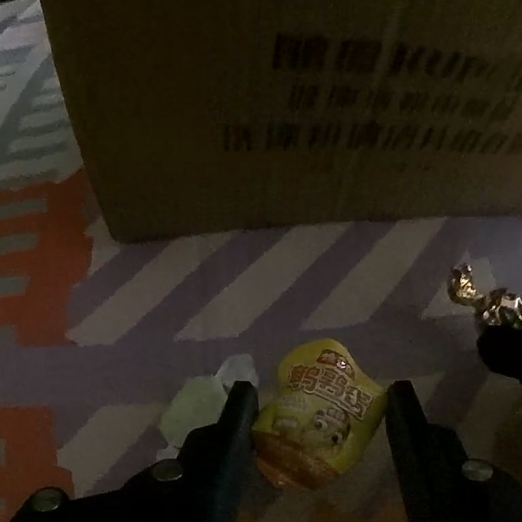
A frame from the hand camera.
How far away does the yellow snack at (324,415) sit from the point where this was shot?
4.4 in
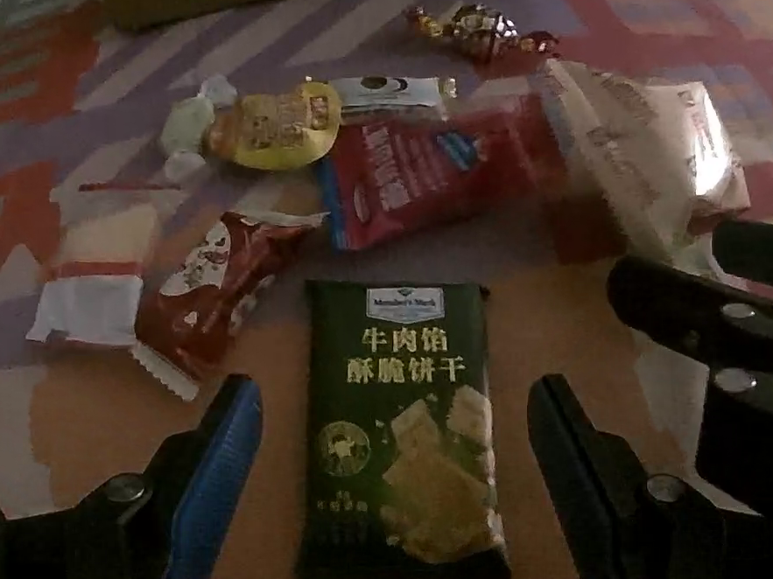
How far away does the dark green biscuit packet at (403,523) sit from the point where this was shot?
4.6 in
